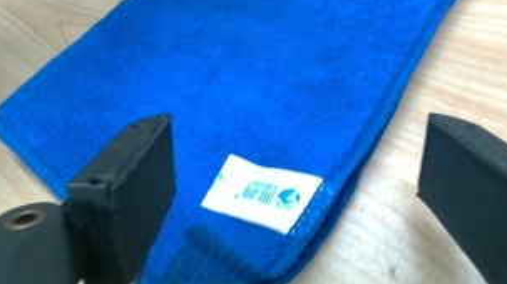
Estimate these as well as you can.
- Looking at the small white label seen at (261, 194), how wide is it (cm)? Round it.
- About 2cm
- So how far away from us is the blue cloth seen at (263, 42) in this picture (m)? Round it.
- About 0.16m
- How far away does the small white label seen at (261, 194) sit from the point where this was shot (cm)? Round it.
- About 12cm
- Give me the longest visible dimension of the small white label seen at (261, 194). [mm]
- About 34mm
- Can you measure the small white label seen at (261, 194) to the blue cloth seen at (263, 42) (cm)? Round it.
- About 7cm
